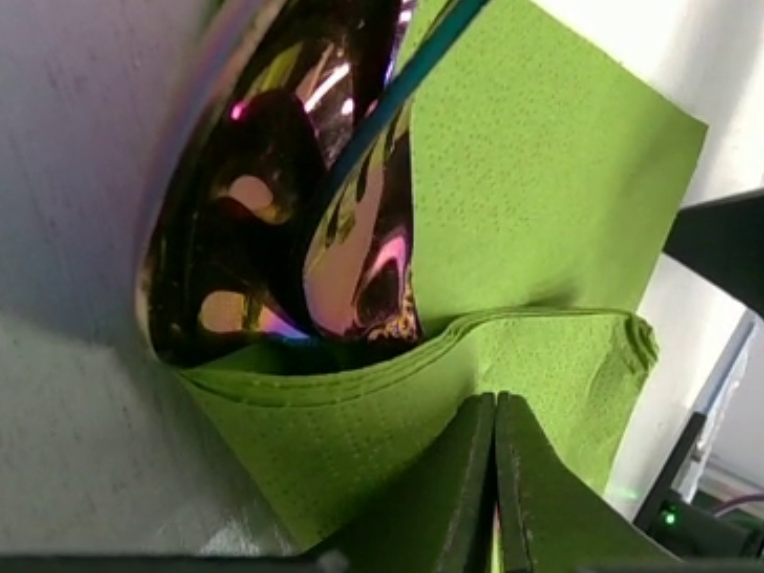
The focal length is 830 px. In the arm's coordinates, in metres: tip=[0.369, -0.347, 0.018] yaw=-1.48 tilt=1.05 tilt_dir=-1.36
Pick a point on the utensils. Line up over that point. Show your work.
Utensils: at (299, 156)
Spot straight below the gripper: (410, 386)
Error right in the picture ~ -0.026 m
Error up in the picture ~ 0.068 m
Picture right, in the arm's axes = (cos(yaw), sin(yaw)) = (cos(-1.48), sin(-1.48)) = (0.091, -0.996)
Picture up, in the arm's axes = (-sin(yaw), cos(yaw)) = (0.996, 0.091)
Move = error right * picture right + error up * picture up = -0.026 * (0.091, -0.996) + 0.068 * (0.996, 0.091) = (0.065, 0.032) m
Target = tip + move = (0.369, -0.347) + (0.065, 0.032) = (0.434, -0.315) m
Length of the move = sqrt(0.065**2 + 0.032**2) = 0.072 m
Lined up already (within 0.02 m)? 0.072 >= 0.02, so no
